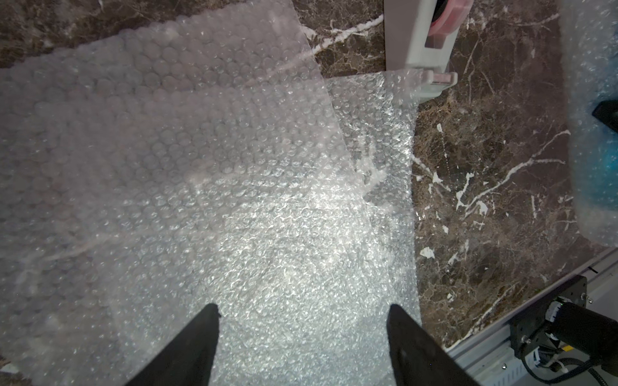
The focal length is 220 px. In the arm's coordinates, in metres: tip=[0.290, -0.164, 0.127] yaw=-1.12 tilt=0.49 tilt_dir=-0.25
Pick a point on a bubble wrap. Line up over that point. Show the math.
Bubble wrap: pixel (183, 196)
Where the gripper would land: (262, 238)
Error right in the image ≈ -0.064 m
Error up in the image ≈ 0.039 m
Image right, in the arm's axes = (cos(yaw), sin(yaw)) = (cos(-1.12), sin(-1.12)) = (0.436, -0.900)
Image up, in the arm's axes = (-sin(yaw), cos(yaw)) = (0.900, 0.436)
Move = error right × image right + error up × image up = -0.064 × (0.436, -0.900) + 0.039 × (0.900, 0.436) = (0.007, 0.075) m
Target = tip + move = (0.290, -0.164) + (0.007, 0.075) = (0.297, -0.089) m
Distance to move = √(0.007² + 0.075²) = 0.075 m
Lined up before the move (within 0.02 m)? 0.075 ≥ 0.02, so no
